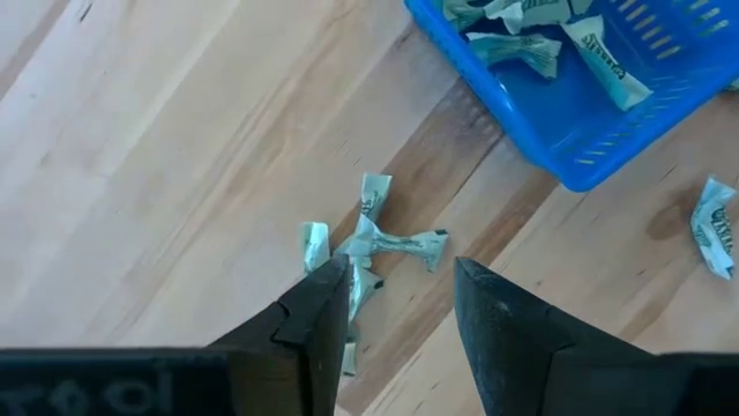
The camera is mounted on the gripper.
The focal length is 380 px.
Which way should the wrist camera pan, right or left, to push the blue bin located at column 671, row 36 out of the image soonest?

Left

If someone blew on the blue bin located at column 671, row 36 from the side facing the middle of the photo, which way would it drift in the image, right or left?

Right

